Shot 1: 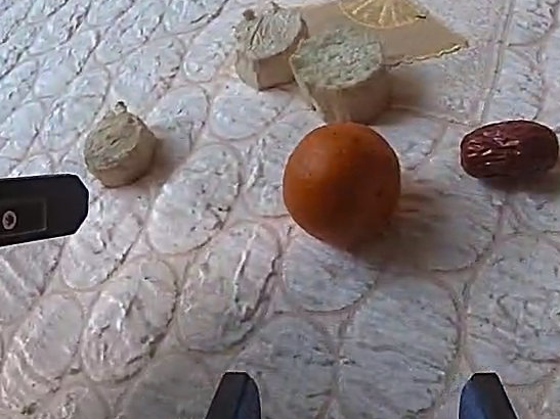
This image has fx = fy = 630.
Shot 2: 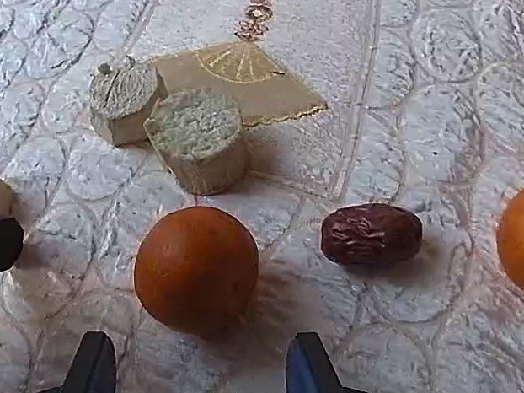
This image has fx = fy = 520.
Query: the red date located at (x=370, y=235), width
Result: 0.018 m
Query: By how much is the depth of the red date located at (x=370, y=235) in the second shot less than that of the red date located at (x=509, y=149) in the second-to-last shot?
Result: 0.040 m
